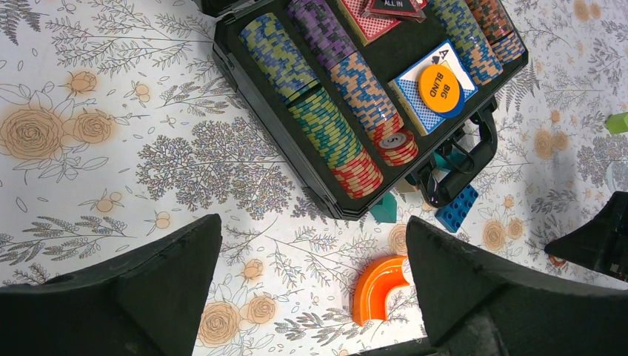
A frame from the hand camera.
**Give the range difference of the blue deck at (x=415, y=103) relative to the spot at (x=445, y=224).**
-7.3 cm

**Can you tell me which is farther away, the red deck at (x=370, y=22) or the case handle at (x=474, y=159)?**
the case handle

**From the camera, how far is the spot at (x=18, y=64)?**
25.3 cm

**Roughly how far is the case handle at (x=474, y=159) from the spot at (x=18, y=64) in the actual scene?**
44.4 cm

